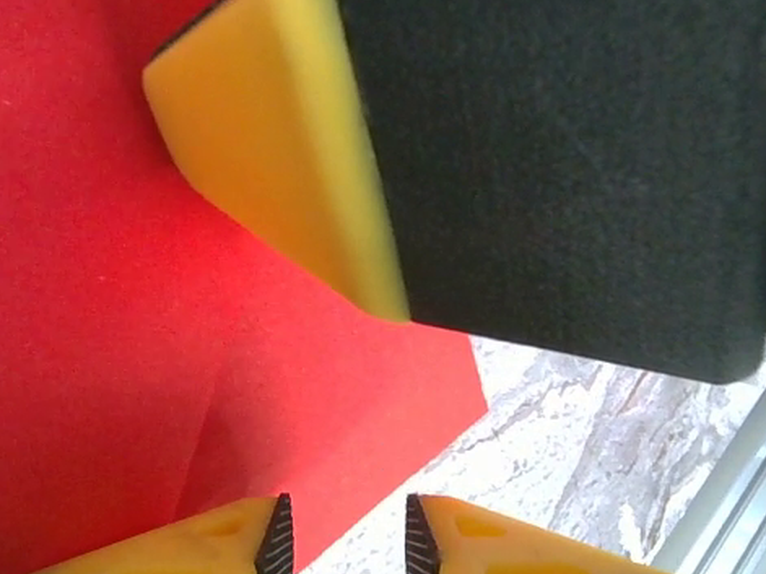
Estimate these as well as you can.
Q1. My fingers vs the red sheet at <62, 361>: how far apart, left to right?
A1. Roughly 3.7 cm to the left for the red sheet at <62, 361>.

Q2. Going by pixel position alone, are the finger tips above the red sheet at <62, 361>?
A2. No.

